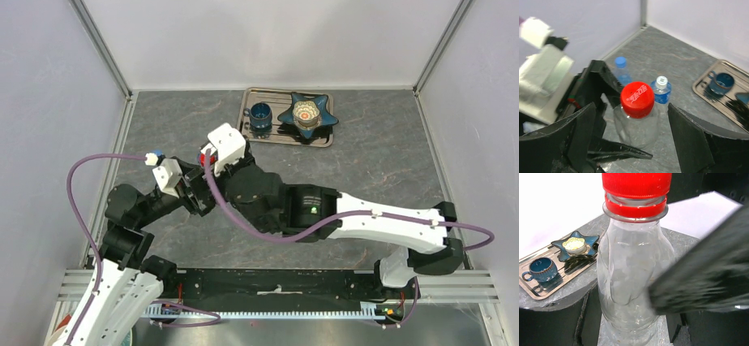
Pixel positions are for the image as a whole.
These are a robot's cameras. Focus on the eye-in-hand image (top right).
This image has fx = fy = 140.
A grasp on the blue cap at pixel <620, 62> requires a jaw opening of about 3.3 cm.
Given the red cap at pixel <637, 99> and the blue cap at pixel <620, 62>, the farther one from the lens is the blue cap.
